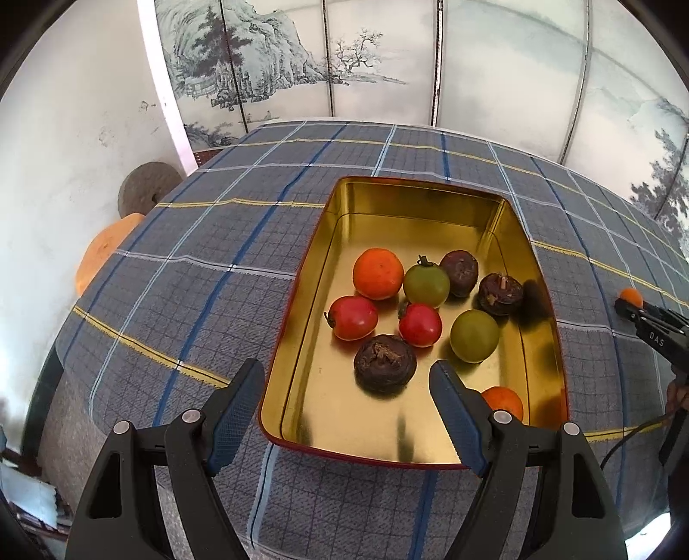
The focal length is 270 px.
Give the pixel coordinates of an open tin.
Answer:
(327, 241)

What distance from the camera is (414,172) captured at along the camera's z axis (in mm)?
345

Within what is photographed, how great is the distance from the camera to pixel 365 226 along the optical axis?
10.70 inches

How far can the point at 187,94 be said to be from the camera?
0.98 metres

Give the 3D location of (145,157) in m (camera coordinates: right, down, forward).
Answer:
(-1.189, -0.792, 1.084)

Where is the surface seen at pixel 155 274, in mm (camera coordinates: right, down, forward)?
(-223, -20, 251)

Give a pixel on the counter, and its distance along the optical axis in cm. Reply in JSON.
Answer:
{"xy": [206, 302], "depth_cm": 22.3}

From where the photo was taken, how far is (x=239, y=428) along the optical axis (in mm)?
78

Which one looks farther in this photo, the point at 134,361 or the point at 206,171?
the point at 206,171

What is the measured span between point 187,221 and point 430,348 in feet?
1.10

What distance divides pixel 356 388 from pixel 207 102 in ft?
5.23

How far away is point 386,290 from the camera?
0.20 metres

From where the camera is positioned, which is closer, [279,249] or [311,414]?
[311,414]

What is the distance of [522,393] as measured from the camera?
155 millimetres

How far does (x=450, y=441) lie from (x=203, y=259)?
285mm

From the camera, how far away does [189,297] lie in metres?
0.23

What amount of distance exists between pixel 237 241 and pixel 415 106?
0.84 metres

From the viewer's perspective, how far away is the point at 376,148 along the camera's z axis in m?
0.40

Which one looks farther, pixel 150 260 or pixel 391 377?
pixel 150 260

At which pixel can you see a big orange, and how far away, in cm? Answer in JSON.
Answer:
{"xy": [377, 274], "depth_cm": 19.2}
